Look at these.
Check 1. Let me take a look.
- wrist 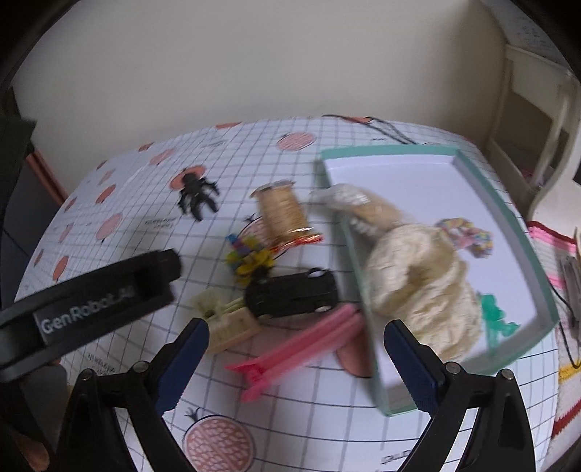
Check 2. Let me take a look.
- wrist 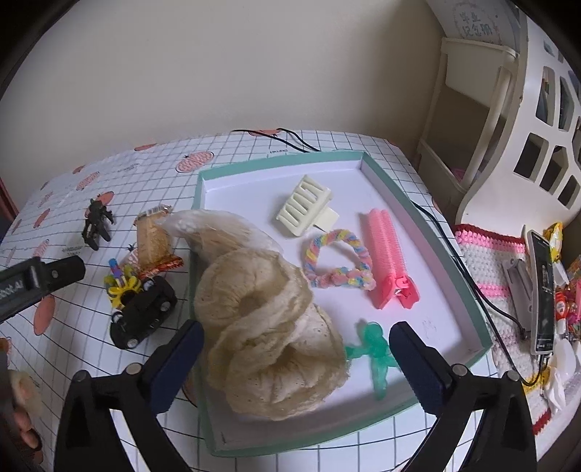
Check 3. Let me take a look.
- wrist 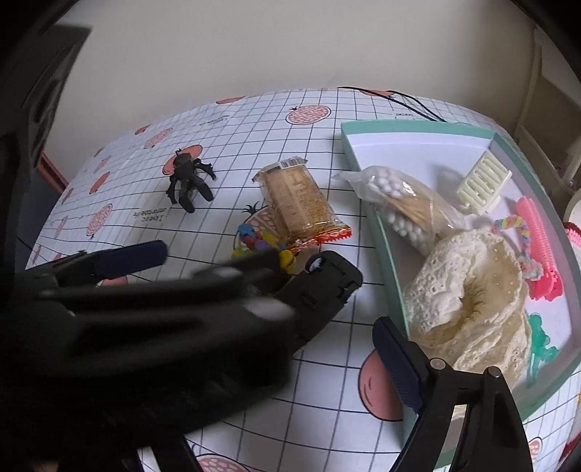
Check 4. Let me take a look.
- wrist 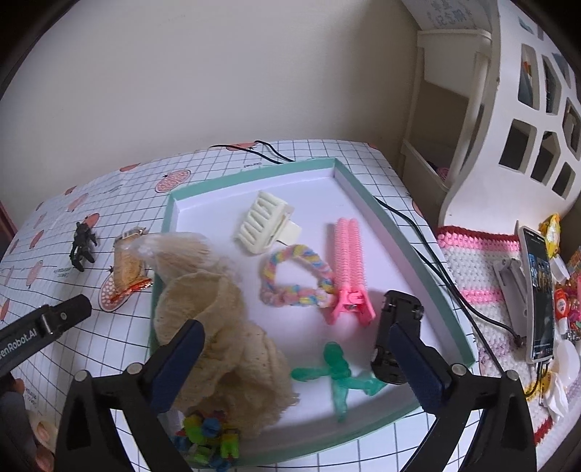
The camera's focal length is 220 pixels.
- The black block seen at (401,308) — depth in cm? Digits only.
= 14.9
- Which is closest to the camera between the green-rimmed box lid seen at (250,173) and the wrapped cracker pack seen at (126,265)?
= wrapped cracker pack
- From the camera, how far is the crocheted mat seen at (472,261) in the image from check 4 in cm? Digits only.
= 21.6
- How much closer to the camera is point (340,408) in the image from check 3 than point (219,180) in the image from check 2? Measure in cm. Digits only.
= 15.4
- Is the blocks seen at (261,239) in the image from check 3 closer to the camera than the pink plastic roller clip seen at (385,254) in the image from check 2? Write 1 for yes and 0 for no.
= 1
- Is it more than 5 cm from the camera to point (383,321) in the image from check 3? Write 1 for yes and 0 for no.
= 1
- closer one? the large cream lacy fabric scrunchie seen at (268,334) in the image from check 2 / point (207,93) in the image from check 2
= large cream lacy fabric scrunchie seen at (268,334) in the image from check 2
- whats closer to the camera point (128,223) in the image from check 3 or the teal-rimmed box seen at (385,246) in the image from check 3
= teal-rimmed box seen at (385,246) in the image from check 3
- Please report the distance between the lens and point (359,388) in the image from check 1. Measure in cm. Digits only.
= 14.3
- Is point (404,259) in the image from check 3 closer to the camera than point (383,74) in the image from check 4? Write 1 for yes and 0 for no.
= 1
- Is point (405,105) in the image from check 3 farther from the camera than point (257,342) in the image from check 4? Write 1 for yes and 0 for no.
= 1
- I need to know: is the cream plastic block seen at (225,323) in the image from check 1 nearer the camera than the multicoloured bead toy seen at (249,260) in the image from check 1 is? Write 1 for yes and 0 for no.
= 1
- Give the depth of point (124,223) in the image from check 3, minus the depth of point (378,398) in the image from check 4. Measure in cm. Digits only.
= 10.3
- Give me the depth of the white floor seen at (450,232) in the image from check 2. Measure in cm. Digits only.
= 24.0
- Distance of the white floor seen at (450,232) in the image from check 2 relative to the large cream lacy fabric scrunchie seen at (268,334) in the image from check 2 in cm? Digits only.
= 26.0
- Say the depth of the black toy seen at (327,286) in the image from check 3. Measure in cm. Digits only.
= 12.7
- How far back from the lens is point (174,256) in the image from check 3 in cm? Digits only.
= 19.0
